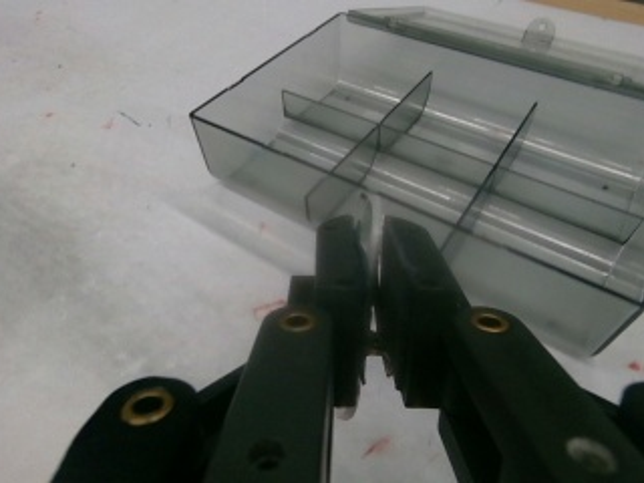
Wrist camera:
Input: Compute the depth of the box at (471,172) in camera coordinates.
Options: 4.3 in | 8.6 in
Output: 8.6 in
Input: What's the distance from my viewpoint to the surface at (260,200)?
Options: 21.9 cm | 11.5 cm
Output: 21.9 cm
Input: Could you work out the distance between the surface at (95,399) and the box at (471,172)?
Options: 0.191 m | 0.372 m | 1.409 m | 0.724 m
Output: 0.191 m
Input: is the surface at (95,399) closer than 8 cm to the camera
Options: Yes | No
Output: No
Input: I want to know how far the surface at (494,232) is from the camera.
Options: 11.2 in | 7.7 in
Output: 7.7 in
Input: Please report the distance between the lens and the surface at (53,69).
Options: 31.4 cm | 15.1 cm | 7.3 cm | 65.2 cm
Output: 31.4 cm
